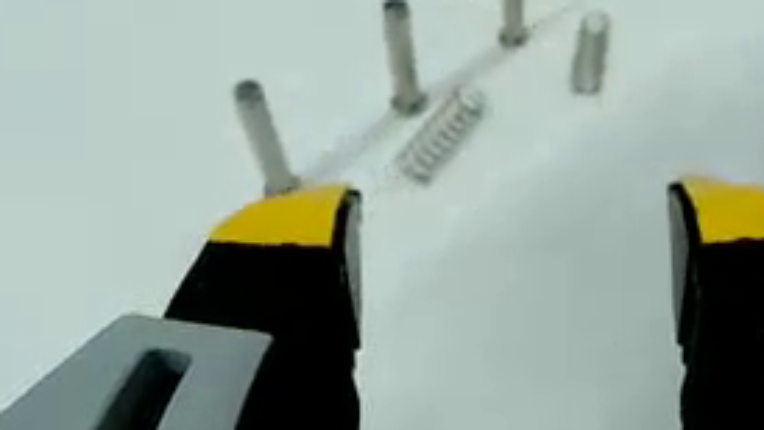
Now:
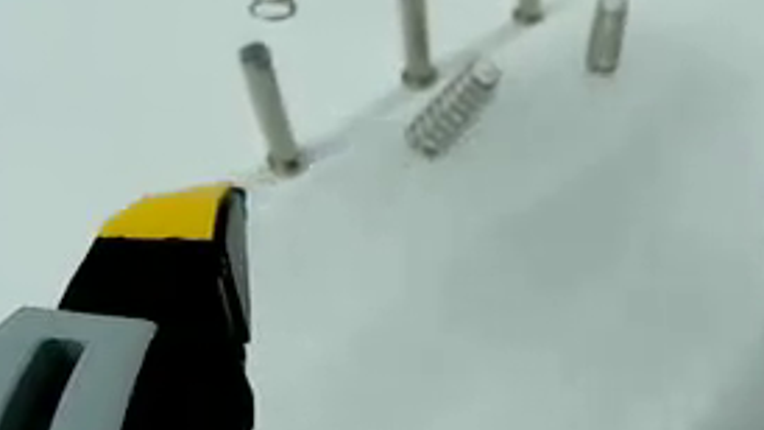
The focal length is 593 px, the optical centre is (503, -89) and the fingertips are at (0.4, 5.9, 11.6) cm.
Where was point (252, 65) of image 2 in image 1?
[245, 101]
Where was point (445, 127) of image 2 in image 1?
[435, 153]
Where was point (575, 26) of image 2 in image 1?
[559, 48]
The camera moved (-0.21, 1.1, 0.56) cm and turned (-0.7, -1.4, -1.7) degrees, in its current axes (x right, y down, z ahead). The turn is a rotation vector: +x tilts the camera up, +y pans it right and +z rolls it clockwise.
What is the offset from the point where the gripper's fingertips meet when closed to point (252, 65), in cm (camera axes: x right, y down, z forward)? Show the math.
Match in image 1: (245, 101)
Lens distortion: too large to triangulate
Depth ≈ 18.5 cm
Right of the camera ≈ -8.6 cm
Down from the camera ≈ 5.3 cm
Offset = (right, down, depth) - fingertips = (-8.6, 5.3, 18.5) - (0.4, 5.9, 11.6) = (-9.0, -0.6, 6.9) cm
Would the fingertips close on that exact spot? no
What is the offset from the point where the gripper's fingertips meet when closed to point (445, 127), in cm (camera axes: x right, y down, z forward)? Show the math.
Match in image 1: (435, 153)
Lens distortion: too large to triangulate
Depth ≈ 23.0 cm
Right of the camera ≈ -2.4 cm
Down from the camera ≈ 8.8 cm
Offset = (right, down, depth) - fingertips = (-2.4, 8.8, 23.0) - (0.4, 5.9, 11.6) = (-2.8, 2.9, 11.4) cm
Would the fingertips close on that exact spot? no
